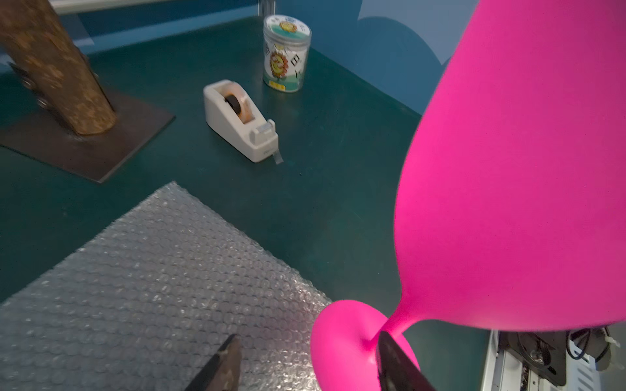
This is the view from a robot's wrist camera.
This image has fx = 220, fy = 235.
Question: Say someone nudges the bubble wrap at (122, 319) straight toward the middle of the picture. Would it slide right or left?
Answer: Right

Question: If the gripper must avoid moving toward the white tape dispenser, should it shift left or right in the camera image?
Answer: Right

